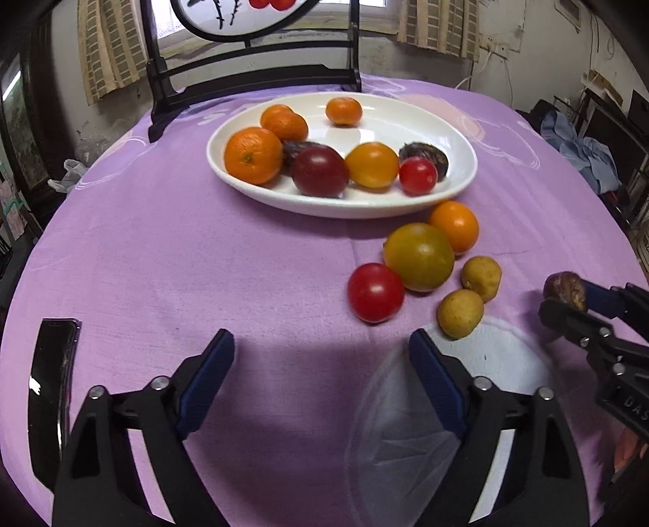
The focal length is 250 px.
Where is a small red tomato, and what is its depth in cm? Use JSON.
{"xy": [375, 290], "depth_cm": 11.6}
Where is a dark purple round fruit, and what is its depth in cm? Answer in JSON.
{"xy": [319, 171], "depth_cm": 15.2}
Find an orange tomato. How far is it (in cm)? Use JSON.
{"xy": [454, 218], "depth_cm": 13.7}
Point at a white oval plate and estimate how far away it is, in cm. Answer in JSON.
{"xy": [395, 123], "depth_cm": 26.3}
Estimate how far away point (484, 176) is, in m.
0.218
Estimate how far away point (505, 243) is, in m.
0.163
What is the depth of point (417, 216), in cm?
17.5
